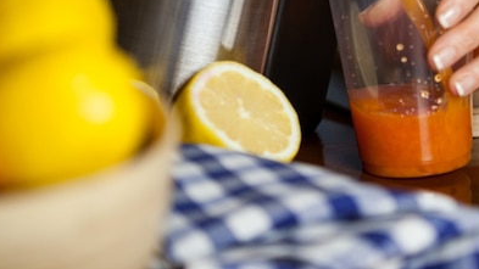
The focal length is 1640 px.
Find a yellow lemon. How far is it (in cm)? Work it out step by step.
Pixel: (238, 112)
Edge pixels: (182, 89), (300, 138)
Size in pixels = sqrt((300 - 182)^2 + (138 - 89)^2) = 128 px
Real size ≈ 5.6 cm
Distance = focal length * real size / size in pixels = 1640 * 5.6 / 128 = 71.8 cm
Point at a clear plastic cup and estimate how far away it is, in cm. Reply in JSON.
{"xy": [397, 44], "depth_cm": 73.6}
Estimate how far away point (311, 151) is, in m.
0.795
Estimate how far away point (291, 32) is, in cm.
77.9
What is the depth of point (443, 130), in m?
0.749
